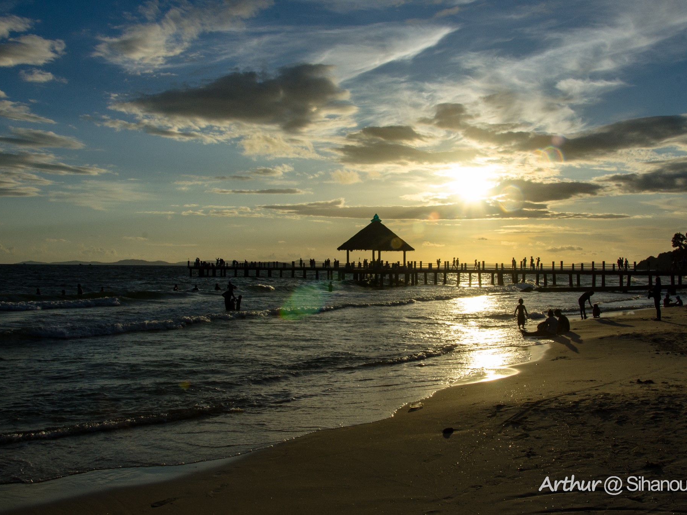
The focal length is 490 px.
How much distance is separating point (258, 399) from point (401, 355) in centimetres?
488

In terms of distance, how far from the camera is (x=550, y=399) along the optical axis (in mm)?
6374

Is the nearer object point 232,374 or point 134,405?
point 134,405

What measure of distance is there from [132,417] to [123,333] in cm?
1058

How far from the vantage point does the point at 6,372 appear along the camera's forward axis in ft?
33.5

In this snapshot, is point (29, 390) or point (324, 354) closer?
point (29, 390)

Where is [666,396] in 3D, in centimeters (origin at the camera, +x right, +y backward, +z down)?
(395, -589, 170)

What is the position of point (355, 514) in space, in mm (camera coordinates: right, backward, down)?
(90, -3717, 1940)

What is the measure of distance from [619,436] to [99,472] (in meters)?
5.17

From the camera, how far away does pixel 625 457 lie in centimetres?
418

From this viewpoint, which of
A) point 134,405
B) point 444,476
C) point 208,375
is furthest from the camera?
point 208,375

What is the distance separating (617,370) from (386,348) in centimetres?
598

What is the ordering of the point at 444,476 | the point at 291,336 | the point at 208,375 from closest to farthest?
the point at 444,476 → the point at 208,375 → the point at 291,336

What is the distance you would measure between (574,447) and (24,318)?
23.7m

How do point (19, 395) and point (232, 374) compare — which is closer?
point (19, 395)

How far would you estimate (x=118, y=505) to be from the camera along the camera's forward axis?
4250mm

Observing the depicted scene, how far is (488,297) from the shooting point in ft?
121

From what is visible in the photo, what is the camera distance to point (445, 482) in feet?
13.6

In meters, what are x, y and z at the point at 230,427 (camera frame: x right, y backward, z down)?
(-1.47, -6.48, 2.22)

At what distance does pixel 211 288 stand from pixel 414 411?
4148 centimetres

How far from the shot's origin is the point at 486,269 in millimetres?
55945

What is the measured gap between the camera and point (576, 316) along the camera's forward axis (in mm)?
21991

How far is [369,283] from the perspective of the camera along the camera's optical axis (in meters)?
52.8
